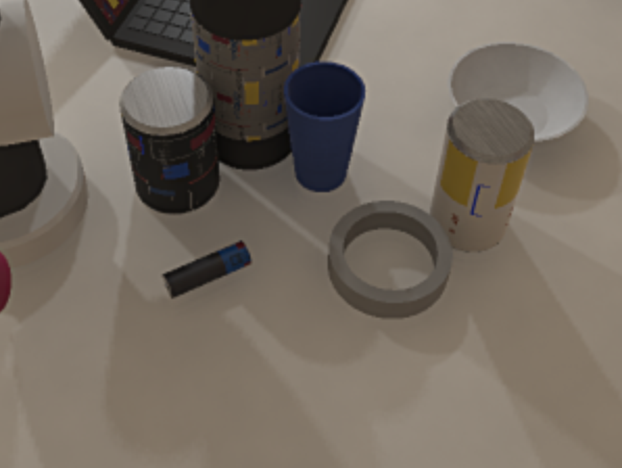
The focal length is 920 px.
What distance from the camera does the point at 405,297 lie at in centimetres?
71.8

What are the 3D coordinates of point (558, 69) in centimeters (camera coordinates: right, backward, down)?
(23.4, -86.6, -15.5)

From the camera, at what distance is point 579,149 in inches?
33.18

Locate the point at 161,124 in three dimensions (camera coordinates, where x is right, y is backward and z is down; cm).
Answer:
(-11.5, -70.2, -8.4)

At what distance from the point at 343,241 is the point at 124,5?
1.181 feet

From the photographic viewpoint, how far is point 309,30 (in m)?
0.912

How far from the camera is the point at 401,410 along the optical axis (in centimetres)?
69.0

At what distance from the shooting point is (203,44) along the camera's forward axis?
28.18 inches

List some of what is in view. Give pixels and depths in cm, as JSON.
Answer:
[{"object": "can", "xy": [172, 138], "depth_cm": 70.6}]

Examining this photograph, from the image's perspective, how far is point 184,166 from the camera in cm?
73.6

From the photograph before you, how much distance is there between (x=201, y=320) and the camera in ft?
2.393

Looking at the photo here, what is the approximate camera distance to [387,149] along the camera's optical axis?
0.838 meters

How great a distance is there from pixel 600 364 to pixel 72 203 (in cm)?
43.6
